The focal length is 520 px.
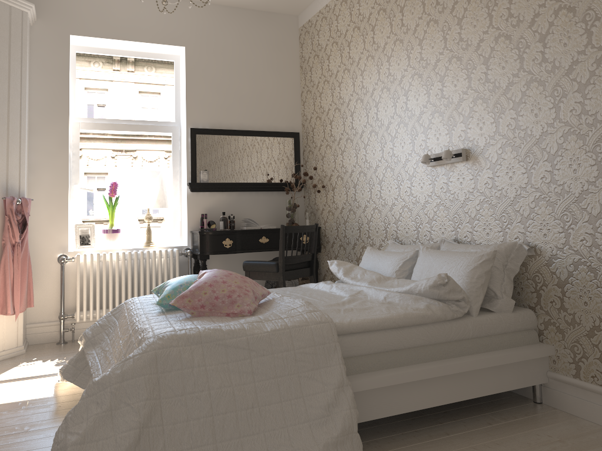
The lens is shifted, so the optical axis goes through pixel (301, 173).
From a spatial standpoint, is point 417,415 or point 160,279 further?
point 160,279

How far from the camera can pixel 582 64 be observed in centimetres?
227

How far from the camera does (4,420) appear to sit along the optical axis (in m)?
2.43

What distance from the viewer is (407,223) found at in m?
3.45

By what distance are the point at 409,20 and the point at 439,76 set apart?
20.6 inches

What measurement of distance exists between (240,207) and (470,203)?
7.81ft

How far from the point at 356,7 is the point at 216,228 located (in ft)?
7.32

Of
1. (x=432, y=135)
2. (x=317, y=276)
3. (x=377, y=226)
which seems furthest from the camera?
(x=317, y=276)

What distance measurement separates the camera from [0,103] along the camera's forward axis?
367cm

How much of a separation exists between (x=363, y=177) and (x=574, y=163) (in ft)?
6.04

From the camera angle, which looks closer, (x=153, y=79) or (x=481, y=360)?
(x=481, y=360)

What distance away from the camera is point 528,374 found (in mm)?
2362

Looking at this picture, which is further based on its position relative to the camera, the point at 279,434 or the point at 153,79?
the point at 153,79

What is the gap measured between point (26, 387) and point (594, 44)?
3.38 m

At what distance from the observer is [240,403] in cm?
176

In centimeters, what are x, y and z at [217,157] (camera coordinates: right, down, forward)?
(-75, -14, 470)

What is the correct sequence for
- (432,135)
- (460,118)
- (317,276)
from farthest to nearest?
(317,276), (432,135), (460,118)

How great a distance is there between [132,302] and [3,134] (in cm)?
185

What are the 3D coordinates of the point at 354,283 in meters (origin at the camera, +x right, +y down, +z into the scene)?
(0.30, 0.62, 2.93)

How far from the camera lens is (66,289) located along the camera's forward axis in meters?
4.11

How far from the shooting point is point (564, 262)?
235 centimetres

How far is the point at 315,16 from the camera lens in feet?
15.7

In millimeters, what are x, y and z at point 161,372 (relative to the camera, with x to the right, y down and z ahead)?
(-467, 665, 1733)
